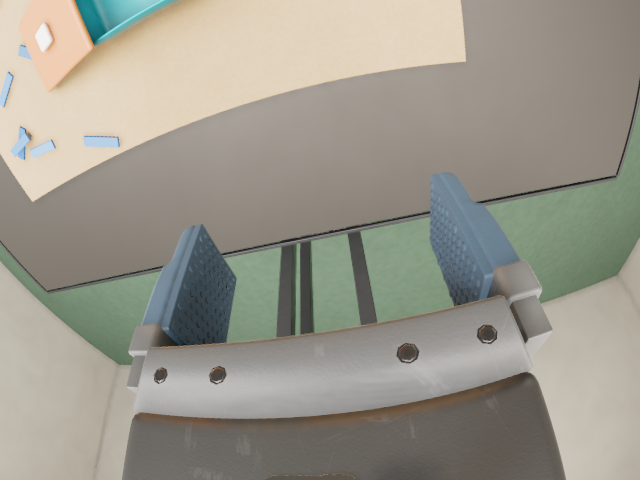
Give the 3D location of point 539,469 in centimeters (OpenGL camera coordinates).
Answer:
(3.8, -4.0, -3.3)

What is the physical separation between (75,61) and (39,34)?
0.073 metres

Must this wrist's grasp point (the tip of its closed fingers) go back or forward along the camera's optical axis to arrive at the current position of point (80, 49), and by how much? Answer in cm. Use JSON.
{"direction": "forward", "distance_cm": 6.6}

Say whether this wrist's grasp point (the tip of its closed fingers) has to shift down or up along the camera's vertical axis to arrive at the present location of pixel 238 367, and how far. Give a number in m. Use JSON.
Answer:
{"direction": "down", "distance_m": 0.033}

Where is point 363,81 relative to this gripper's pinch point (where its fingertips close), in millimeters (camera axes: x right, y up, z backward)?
(50, 181, -192)

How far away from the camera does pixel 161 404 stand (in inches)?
2.39

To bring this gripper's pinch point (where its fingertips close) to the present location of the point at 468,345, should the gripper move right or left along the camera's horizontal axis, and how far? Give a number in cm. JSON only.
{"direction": "right", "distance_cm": 3.0}

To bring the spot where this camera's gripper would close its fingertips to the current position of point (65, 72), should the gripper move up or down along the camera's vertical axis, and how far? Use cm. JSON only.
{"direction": "up", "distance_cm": 18.6}

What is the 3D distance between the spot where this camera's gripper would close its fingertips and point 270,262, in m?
1.484

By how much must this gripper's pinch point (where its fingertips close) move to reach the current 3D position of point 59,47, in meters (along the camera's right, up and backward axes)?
(-0.282, 0.205, -0.069)

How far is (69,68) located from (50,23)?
0.203 ft

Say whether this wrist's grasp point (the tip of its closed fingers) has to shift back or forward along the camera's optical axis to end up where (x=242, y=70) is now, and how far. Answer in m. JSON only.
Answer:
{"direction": "forward", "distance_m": 0.167}

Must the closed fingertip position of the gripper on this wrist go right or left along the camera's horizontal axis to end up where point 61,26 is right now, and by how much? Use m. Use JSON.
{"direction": "left", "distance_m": 0.264}

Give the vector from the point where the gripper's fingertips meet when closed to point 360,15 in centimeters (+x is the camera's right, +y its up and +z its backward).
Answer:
(4.2, 23.2, -13.0)

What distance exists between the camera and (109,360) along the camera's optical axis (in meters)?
2.537

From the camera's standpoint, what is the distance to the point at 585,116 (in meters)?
0.333

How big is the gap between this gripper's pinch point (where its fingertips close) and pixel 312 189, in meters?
0.304

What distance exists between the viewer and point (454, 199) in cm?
9.9

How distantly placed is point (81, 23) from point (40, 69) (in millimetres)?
139

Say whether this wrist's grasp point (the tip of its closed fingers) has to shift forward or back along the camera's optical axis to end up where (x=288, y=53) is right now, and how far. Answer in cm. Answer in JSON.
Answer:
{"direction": "forward", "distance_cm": 15.8}
